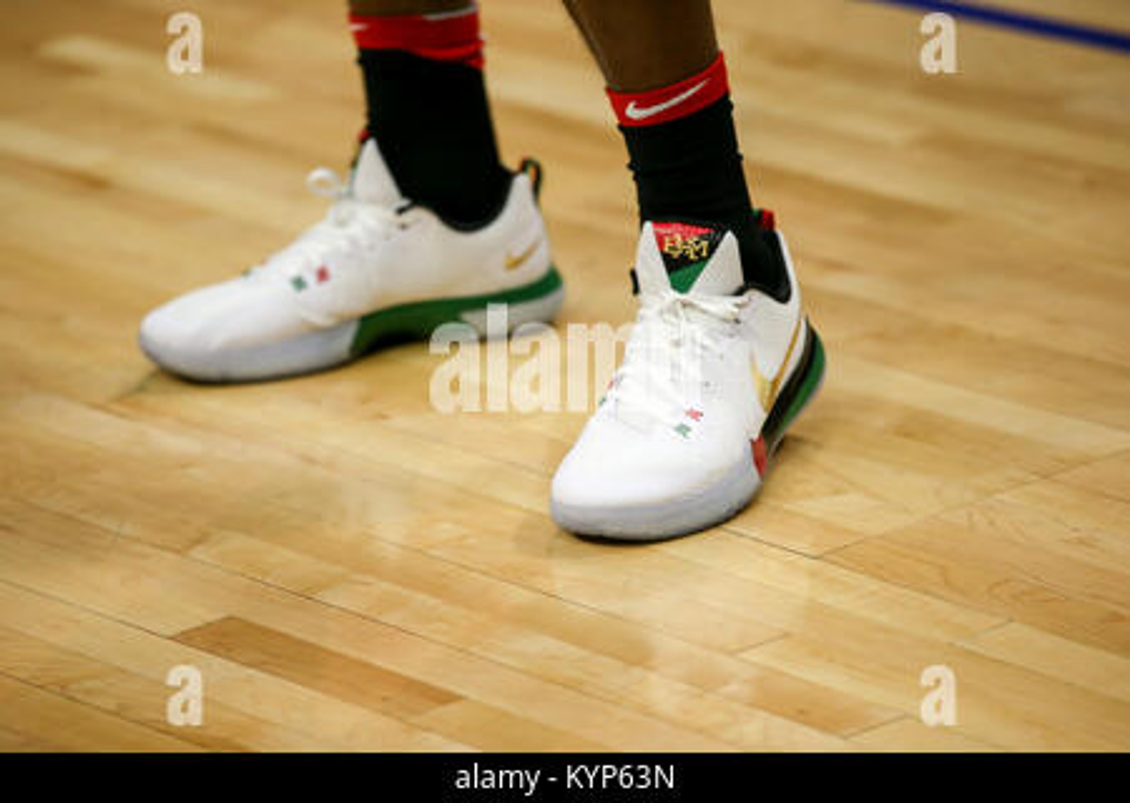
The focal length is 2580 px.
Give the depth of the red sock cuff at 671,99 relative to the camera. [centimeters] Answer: 165 cm.
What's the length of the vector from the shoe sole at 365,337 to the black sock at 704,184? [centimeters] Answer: 34 cm.
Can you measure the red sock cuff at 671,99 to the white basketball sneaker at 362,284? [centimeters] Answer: 34 cm.
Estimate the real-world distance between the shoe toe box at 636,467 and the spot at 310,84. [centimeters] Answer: 99 cm.
